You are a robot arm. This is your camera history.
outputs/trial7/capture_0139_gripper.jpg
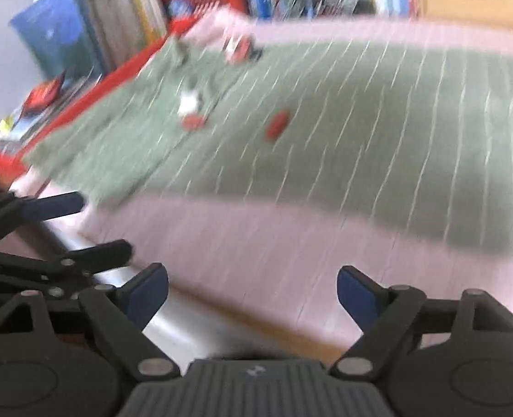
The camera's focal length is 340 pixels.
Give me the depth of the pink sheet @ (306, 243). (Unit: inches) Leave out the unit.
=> 9.9
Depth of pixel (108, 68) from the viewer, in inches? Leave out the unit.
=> 23.0
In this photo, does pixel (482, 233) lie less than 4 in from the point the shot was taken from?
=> nope
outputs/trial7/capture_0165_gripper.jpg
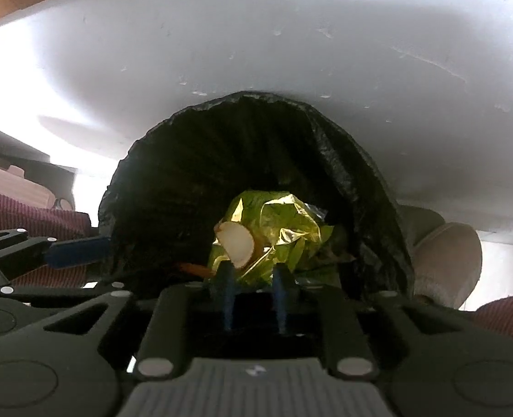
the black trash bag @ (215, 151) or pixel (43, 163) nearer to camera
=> black trash bag @ (215, 151)
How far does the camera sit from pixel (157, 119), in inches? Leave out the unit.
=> 14.4
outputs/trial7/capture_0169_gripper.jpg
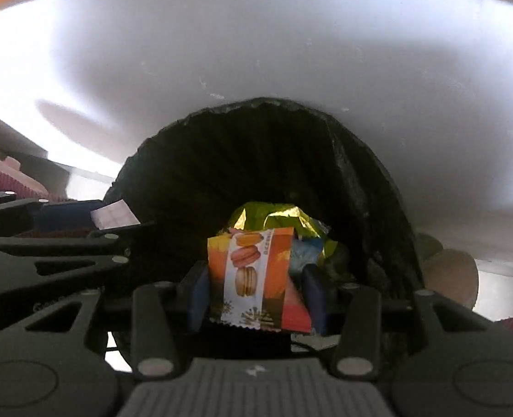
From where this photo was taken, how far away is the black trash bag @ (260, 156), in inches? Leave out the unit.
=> 12.8
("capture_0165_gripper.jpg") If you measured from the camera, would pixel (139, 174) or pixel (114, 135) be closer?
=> pixel (139, 174)
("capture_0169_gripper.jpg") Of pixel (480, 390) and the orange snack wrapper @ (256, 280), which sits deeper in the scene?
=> orange snack wrapper @ (256, 280)
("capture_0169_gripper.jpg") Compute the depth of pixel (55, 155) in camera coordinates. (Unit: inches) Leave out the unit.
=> 27.4
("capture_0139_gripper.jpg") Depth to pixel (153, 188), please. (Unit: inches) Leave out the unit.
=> 13.4
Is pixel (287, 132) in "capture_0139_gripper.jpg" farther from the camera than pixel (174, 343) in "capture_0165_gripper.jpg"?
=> yep
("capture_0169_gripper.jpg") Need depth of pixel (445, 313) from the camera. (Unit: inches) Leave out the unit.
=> 3.0
